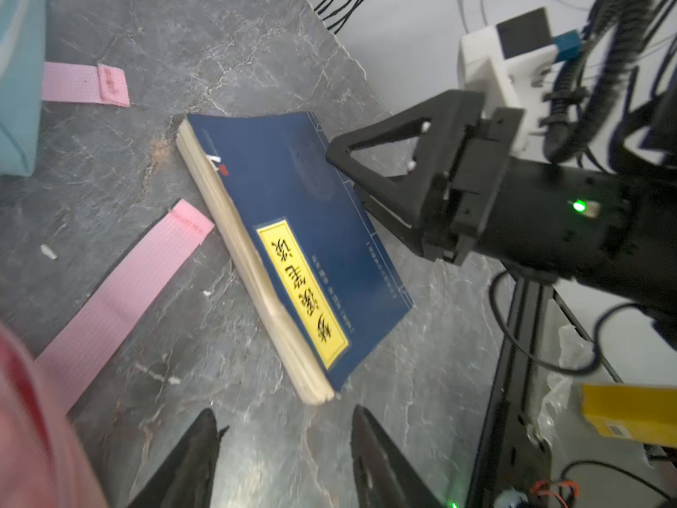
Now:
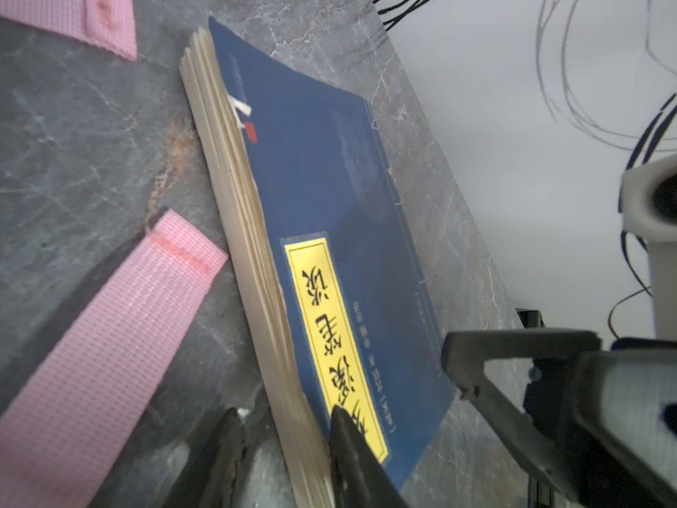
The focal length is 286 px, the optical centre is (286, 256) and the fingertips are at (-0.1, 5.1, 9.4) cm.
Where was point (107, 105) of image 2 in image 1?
[117, 134]
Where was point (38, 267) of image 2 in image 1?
[91, 216]
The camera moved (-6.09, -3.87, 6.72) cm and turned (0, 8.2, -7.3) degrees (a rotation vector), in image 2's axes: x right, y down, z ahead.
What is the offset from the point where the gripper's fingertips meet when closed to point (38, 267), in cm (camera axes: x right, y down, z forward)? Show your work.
Same point in image 1: (91, 216)
Lens distortion: small
Corrected for the turn = (91, 216) rotated by (0, -8.2, 7.3) degrees = (32, 181)
Disparity in y = 181 - 267 = -86 px
Pixels from centre = 181 - 256 = -75 px
Depth = (focal length * move down - pixels from centre * move ahead) / disparity = (286 * (-3.87) - (-75) * 6.72) / (-86) = (-1106.82 - (-504)) / (-86) = -602.82 / (-86) = 7.0 cm
Right of the camera = (x - centre x) * depth / focal length = (38 - 286) * 7.0 / 286 = -6.1 cm
Down from the camera = (y - centre y) * depth / focal length = (267 - 256) * 7.0 / 286 = 0.3 cm
Offset = (right, down, depth) - fingertips = (-6.1, 0.3, 7.0) - (-0.1, 5.1, 9.4) = (-6.0, -4.8, -2.4) cm
Would closing now pinch that exact spot? no
